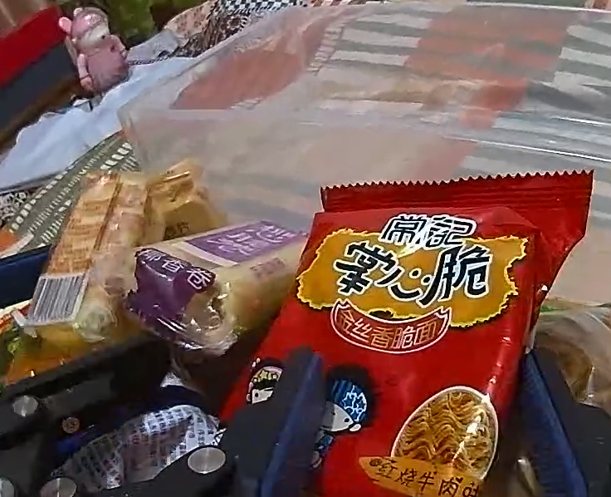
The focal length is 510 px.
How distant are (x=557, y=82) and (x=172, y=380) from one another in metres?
0.309

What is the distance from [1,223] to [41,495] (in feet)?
2.743

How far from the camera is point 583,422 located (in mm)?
80

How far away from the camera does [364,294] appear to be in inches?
5.23

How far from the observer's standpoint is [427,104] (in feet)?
1.101

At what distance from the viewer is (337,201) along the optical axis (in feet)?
0.552

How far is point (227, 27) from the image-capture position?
104.7 centimetres

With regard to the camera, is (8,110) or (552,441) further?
(8,110)

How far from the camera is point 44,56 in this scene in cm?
107.1

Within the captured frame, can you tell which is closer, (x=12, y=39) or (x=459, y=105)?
(x=459, y=105)

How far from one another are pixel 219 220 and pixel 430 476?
6.32 inches

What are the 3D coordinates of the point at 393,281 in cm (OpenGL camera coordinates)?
(2.2, -0.8, -13.1)

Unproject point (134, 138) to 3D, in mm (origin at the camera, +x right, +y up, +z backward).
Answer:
(-97, 59, -272)

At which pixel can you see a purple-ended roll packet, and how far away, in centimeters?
(202, 282), 15.0 centimeters

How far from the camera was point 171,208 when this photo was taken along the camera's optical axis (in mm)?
215

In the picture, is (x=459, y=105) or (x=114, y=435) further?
(x=459, y=105)

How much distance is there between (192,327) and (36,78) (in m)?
1.196

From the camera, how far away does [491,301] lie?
112mm
